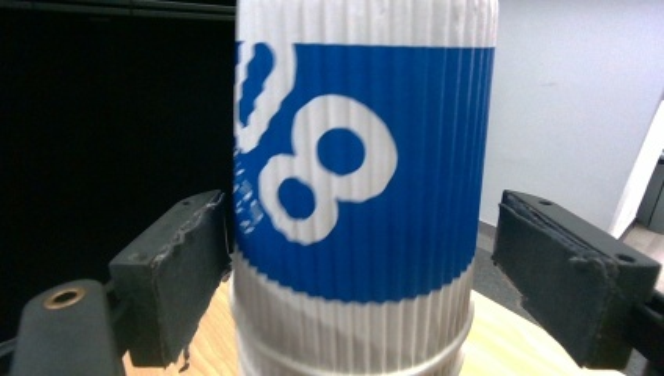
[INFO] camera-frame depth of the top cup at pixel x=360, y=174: 59mm
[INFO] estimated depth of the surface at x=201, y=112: 1067mm
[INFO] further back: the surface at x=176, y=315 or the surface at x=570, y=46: the surface at x=570, y=46
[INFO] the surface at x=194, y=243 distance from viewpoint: 76mm
